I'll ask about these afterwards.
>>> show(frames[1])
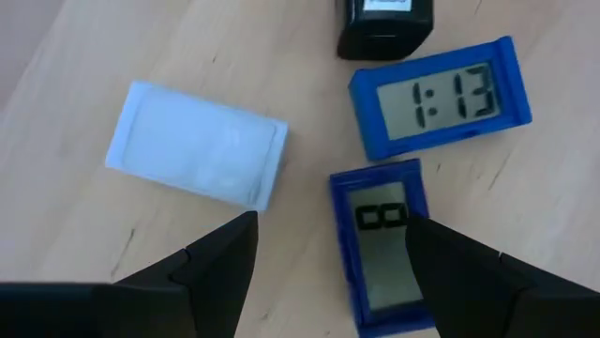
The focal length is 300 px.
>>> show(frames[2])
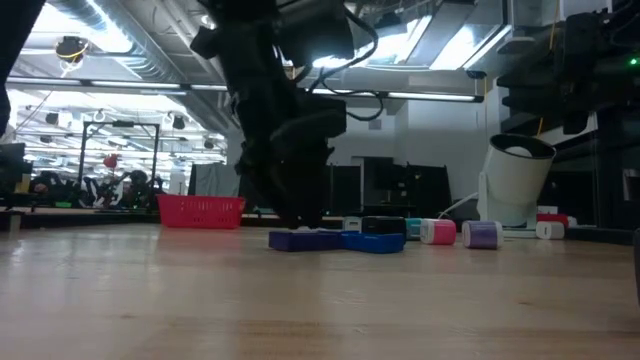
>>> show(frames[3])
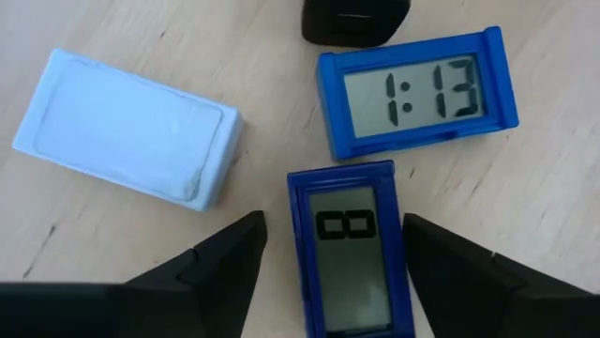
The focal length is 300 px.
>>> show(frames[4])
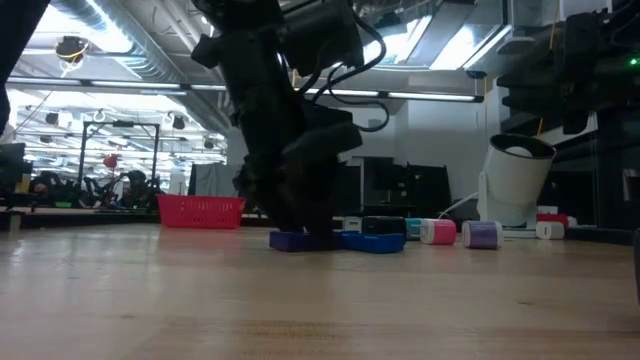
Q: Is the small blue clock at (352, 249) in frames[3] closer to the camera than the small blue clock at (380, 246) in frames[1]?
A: yep
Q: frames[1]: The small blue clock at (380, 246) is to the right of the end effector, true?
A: yep
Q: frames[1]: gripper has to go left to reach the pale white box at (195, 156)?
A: yep
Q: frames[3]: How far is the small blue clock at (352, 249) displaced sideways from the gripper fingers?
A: right 0.005 m
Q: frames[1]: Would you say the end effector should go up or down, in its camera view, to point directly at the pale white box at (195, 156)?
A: up
